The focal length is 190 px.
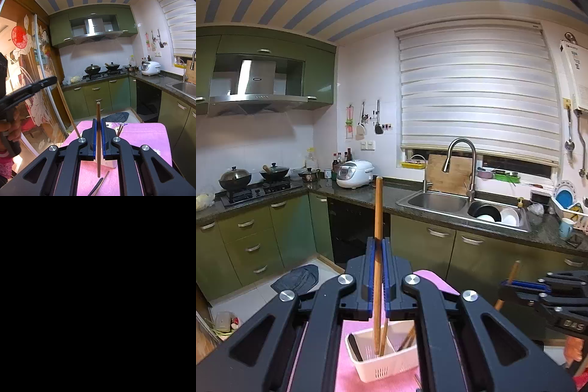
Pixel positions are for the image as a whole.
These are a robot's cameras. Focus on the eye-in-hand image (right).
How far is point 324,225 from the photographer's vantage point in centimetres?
152.9

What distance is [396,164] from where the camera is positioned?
1.67 m

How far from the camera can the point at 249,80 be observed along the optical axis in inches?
39.90

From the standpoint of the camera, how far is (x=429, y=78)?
53.10 inches

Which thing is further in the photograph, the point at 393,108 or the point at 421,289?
the point at 393,108

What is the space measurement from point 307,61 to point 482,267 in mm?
2226

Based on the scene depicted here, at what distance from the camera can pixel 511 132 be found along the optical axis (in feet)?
3.69

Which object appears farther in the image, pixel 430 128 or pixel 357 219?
pixel 430 128

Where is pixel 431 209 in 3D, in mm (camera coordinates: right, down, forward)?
(233, 74, 1071)

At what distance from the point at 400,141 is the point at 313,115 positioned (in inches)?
48.26

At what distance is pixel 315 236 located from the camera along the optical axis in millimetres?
1689

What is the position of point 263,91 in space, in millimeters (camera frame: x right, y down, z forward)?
(-1116, -942, 1161)

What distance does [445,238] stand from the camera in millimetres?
932

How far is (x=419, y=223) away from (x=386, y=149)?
0.91 m

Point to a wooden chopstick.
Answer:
(377,211)

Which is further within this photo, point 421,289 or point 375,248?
point 375,248

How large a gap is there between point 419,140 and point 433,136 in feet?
0.46

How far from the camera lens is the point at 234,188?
3.615 ft
